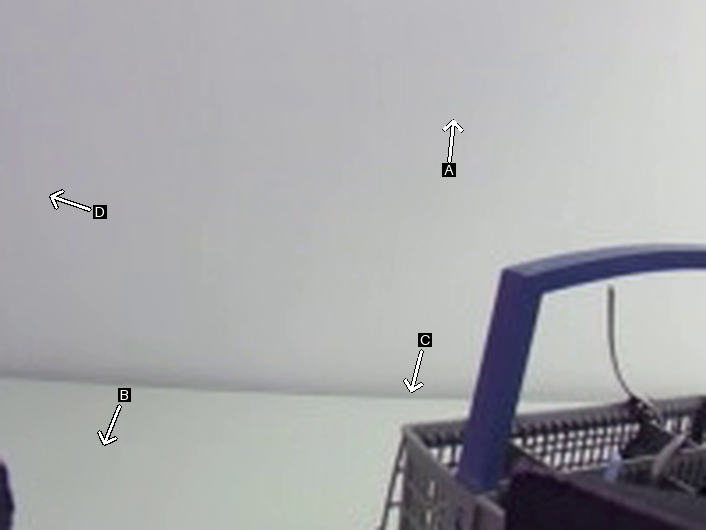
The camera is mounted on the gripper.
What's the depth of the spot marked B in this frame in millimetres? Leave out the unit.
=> 615
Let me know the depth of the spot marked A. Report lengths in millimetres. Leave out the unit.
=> 790
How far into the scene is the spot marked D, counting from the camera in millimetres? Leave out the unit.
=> 752
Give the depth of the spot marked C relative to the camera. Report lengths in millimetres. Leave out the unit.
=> 829
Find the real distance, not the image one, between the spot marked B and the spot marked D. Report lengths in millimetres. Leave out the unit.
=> 273
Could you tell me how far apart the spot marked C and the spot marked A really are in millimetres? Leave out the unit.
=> 279
